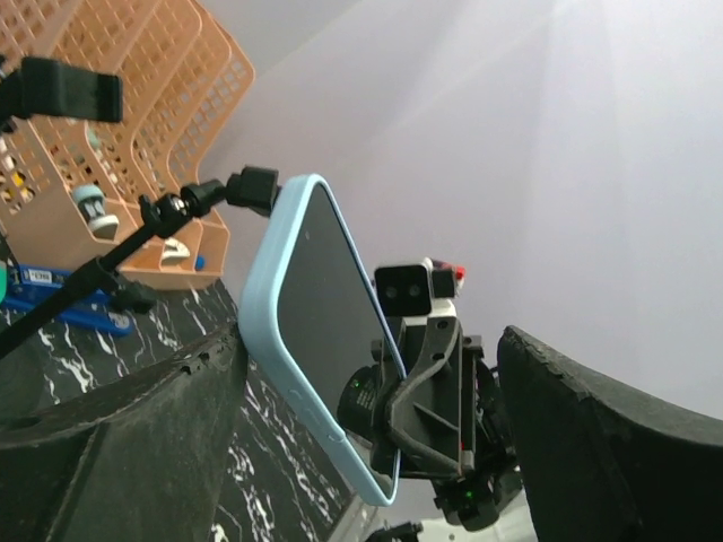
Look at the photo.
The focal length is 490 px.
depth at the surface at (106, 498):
0.073 meters
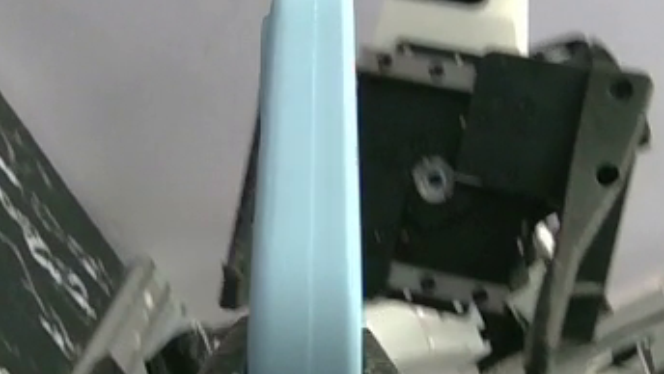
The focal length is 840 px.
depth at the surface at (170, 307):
0.858 meters
